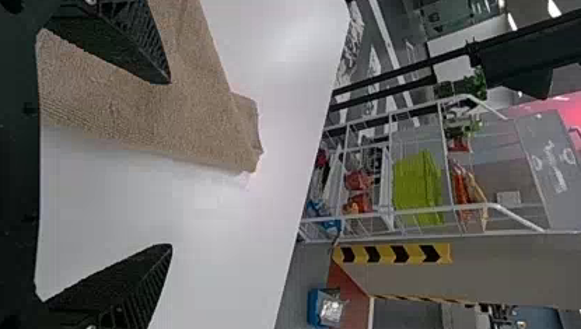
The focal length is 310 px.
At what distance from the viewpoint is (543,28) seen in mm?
1678

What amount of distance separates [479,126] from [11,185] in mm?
1970

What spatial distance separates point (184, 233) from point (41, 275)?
112mm

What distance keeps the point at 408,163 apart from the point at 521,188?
0.90m

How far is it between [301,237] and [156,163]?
171.7cm

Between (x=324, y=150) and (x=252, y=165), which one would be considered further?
(x=324, y=150)

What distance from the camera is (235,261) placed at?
0.34 m

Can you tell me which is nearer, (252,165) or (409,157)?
(252,165)

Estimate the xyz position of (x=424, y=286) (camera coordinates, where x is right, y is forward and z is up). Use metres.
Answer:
(1.020, 2.287, -0.926)

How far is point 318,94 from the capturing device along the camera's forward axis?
0.60 m

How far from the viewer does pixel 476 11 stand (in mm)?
9576

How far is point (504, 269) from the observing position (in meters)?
1.84

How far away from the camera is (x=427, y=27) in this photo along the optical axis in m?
10.25

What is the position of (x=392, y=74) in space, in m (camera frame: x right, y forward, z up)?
(0.704, 2.076, 0.618)

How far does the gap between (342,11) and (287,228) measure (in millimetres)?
661

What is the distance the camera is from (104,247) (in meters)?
0.23

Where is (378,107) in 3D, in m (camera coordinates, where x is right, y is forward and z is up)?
(1.241, 4.255, 0.808)

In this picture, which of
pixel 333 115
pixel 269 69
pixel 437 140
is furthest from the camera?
pixel 333 115

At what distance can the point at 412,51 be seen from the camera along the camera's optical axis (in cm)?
828.8

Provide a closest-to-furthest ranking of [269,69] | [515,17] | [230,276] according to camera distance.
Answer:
[230,276], [269,69], [515,17]

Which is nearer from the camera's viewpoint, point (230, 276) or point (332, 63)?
point (230, 276)

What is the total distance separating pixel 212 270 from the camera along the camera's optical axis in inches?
12.34

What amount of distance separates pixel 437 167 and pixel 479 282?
98.1 cm
